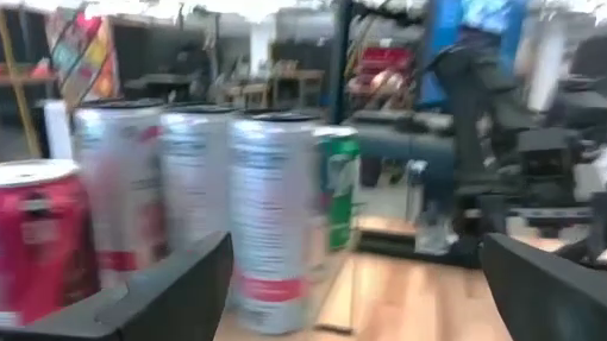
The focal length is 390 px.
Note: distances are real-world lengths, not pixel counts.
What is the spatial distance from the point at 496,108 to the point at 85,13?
206.99 inches

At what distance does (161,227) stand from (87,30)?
527.1 centimetres

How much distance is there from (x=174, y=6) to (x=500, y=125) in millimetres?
5065

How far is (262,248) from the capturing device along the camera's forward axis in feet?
0.841

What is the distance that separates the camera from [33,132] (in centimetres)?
245.8

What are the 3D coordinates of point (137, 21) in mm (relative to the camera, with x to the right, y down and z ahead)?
(-1875, -1683, 4495)

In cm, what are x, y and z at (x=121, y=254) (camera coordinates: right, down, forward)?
(-13.7, 6.4, 29.5)

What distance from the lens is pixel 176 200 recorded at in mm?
280

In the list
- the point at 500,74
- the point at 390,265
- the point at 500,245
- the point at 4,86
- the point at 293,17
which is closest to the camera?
the point at 500,245

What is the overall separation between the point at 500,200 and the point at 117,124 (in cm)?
37.7

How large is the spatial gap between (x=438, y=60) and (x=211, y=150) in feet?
1.841

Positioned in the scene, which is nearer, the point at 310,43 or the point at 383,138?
the point at 383,138

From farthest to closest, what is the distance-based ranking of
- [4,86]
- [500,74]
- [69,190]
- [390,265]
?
[4,86]
[390,265]
[500,74]
[69,190]

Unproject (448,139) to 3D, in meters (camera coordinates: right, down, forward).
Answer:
(0.399, -0.085, 1.046)

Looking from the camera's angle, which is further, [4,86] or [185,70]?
[185,70]

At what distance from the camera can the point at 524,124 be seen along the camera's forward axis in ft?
1.675

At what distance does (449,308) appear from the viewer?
0.549 meters

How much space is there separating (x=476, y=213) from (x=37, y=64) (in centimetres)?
483.6

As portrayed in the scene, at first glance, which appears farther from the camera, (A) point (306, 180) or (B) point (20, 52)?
(B) point (20, 52)

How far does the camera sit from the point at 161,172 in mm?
296

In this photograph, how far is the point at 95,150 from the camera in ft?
0.901

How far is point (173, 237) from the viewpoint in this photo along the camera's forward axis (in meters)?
0.298

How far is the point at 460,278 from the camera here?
63.0 cm
